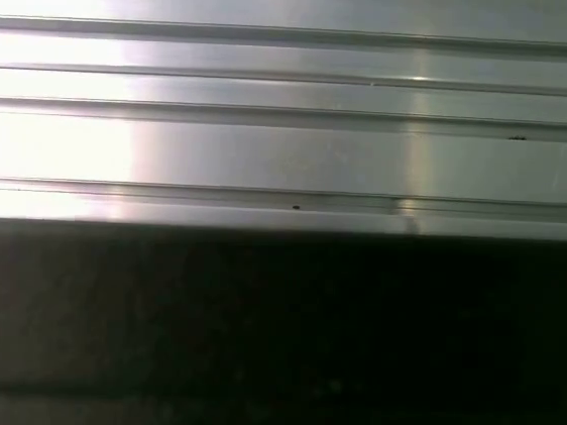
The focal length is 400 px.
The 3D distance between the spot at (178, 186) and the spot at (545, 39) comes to 19.6 cm.
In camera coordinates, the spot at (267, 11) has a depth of 19.6 cm.
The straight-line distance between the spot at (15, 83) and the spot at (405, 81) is 19.2 cm.
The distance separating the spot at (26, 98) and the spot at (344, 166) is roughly 16.1 cm.
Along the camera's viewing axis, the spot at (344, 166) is 20.0 cm out.
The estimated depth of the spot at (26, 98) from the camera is 19.0 cm.
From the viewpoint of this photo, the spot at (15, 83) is 18.9 cm away.
